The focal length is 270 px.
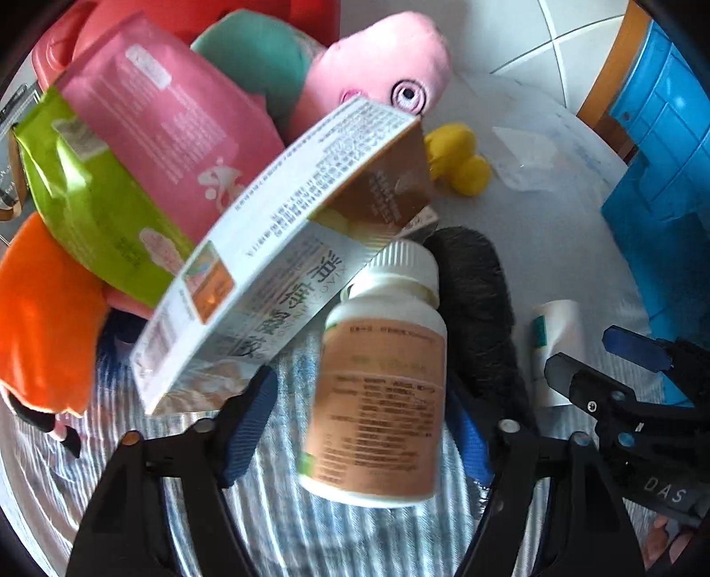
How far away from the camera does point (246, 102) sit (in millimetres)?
96

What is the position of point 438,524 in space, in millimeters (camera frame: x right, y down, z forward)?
(44, 116, 101)

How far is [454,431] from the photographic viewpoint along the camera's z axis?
0.090m

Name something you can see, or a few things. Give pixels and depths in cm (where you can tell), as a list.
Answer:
- green pouch (89, 200)
- brown label (377, 400): 8.2 cm
- orange plush (40, 311)
- pink pouch (169, 133): 8.3 cm
- printed carton (275, 249): 7.3 cm

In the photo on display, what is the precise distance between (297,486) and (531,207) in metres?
0.252

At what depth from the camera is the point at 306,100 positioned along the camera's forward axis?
0.385 feet

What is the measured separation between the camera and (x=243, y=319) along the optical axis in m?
0.083

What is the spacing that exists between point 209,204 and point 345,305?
7.4 centimetres

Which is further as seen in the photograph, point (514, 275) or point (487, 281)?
point (514, 275)

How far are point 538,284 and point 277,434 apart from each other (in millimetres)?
183

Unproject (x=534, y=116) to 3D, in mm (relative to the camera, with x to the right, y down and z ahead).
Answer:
(263, -267, 261)

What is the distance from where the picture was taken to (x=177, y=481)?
10.2 cm

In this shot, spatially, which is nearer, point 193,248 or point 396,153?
point 396,153

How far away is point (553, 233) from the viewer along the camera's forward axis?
0.567 ft

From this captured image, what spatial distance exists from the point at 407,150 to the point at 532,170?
0.166 metres

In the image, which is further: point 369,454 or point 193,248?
point 193,248

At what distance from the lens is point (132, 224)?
0.086 metres

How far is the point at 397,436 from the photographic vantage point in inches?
3.06
